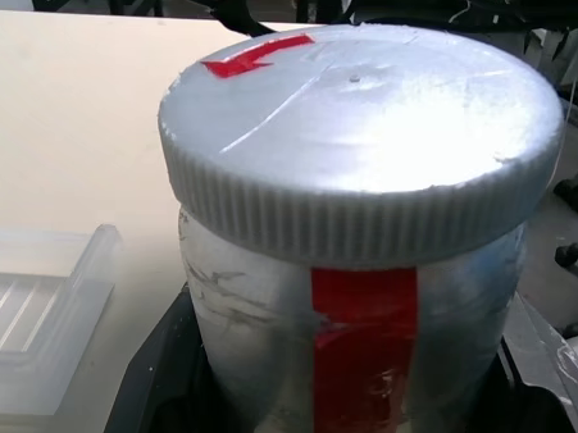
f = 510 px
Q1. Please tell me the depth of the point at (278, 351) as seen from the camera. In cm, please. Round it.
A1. 7 cm.

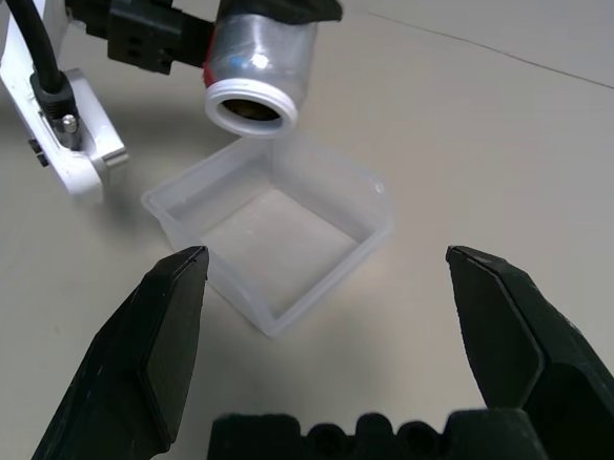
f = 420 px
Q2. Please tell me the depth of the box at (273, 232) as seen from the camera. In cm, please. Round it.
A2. 28 cm.

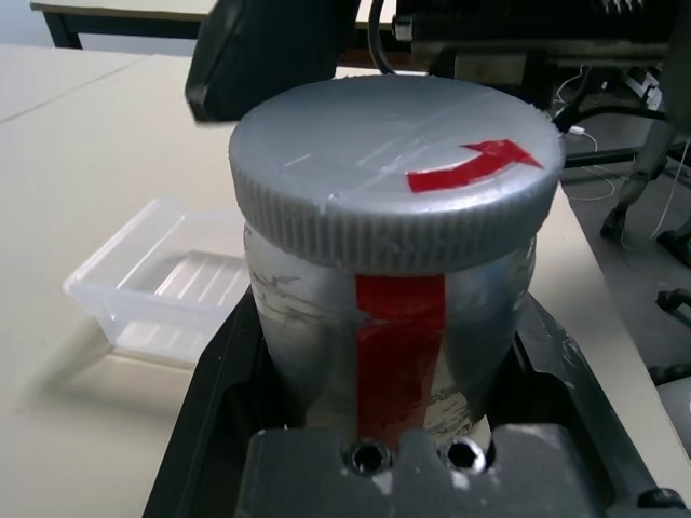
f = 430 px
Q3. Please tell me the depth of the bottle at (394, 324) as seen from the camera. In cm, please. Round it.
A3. 6 cm.

